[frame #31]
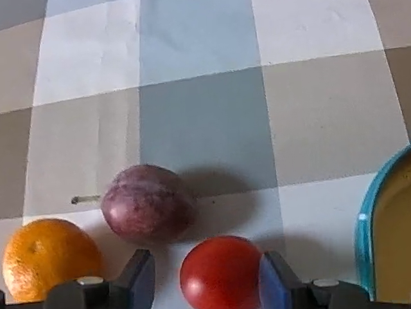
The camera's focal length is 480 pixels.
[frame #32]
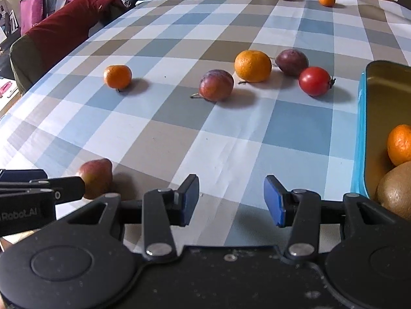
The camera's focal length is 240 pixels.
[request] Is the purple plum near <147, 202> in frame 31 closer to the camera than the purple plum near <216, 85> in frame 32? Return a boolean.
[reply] True
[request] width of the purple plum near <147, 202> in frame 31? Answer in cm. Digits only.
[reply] 3.6
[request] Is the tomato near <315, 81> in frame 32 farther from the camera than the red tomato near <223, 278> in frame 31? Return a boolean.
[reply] True
